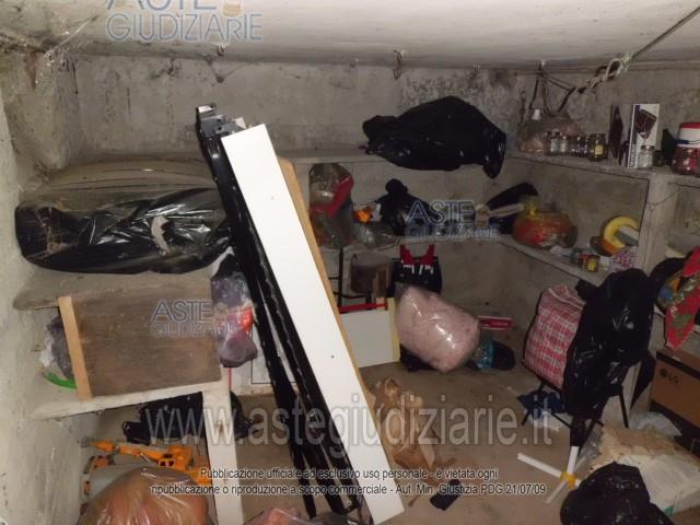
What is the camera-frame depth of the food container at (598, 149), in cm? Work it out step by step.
Edges: (597, 133), (597, 161)
Real span across the view ~ 12.5 cm
Span in pixels = 161 - 133 = 28 px
Focal length ~ 530 px
Depth = focal length * real span / span in pixels = 530 * 12.5 / 28 = 236.6 cm
